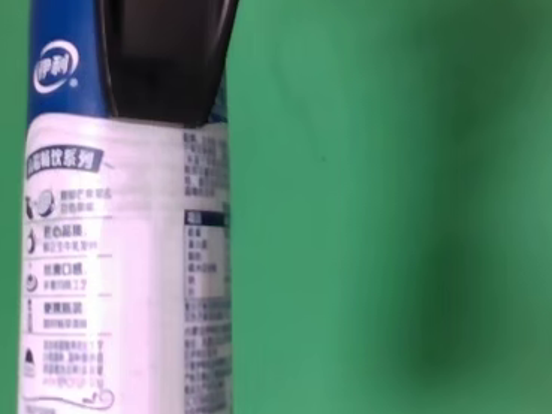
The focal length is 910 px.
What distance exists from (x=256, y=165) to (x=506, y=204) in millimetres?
127

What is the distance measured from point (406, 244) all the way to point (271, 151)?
90 mm

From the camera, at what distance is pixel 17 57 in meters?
0.59

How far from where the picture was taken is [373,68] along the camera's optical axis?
0.43 meters

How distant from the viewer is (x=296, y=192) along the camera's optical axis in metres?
0.43

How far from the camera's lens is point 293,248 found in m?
0.42

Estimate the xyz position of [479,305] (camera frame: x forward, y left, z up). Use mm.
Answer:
(367, -81, -39)

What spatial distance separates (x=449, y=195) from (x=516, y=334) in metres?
0.07

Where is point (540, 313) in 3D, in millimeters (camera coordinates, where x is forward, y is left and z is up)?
(354, -101, -41)

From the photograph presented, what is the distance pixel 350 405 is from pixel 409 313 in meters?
0.04

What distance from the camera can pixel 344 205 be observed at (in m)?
0.41

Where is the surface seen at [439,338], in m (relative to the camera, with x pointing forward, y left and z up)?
(0.371, -0.065, -0.053)

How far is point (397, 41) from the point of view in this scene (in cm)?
43.3

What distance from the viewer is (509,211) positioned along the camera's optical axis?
37.5 centimetres

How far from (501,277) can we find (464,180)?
0.05 metres

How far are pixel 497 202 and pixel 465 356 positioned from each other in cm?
6.5

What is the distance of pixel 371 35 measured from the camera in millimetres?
442

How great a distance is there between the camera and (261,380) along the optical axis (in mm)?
400

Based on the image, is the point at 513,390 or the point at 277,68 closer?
the point at 513,390
